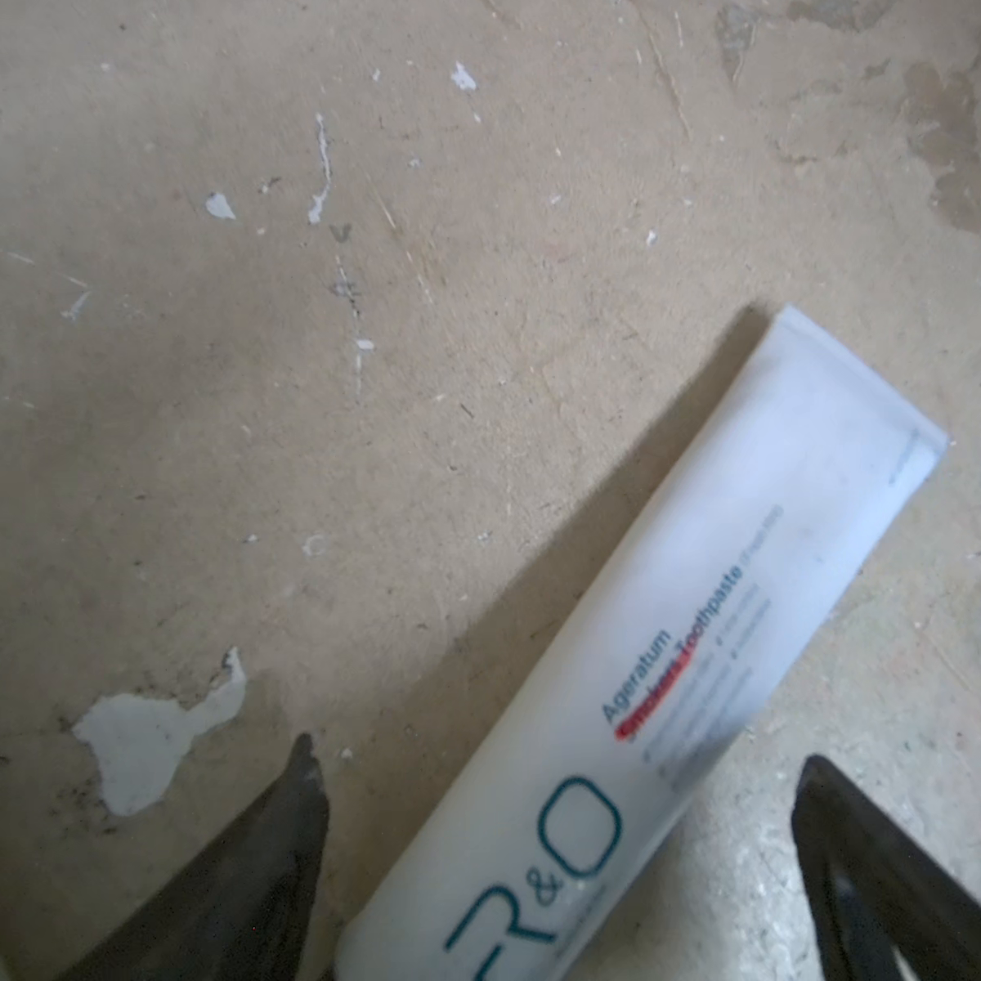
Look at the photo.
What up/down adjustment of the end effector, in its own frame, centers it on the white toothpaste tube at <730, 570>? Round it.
up: 3 centimeters
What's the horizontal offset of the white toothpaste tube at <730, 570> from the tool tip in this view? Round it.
right: 3 centimeters
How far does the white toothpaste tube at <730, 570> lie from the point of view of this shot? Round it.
approx. 10 centimeters
